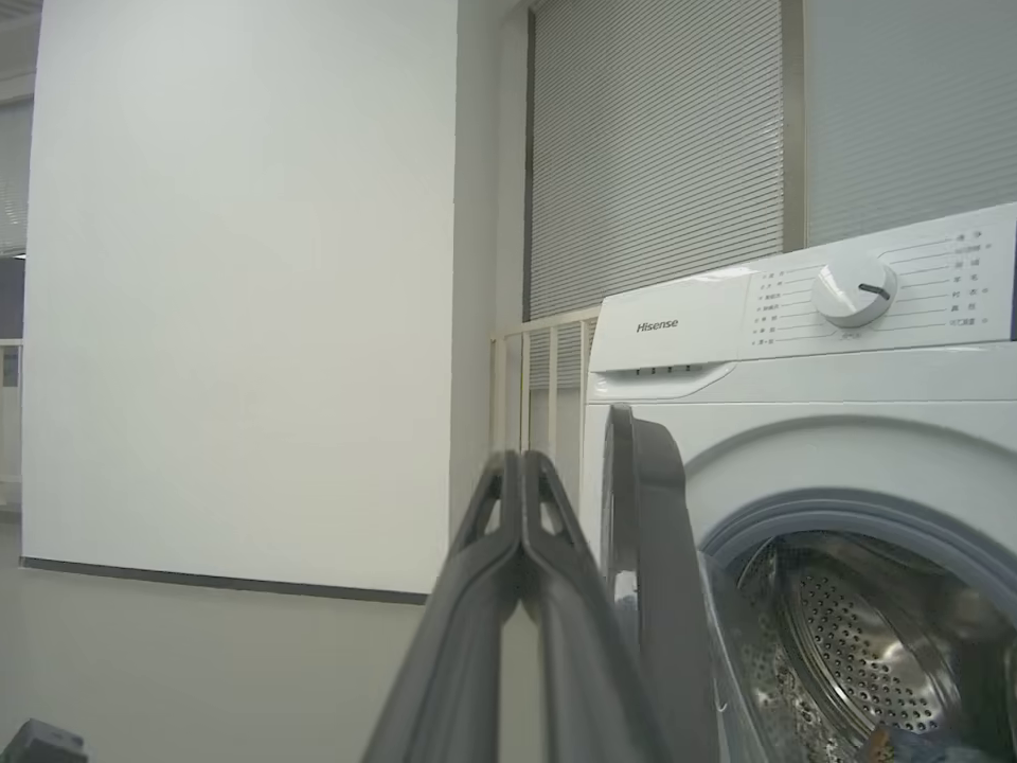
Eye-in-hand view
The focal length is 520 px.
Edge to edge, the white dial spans 5 cm.
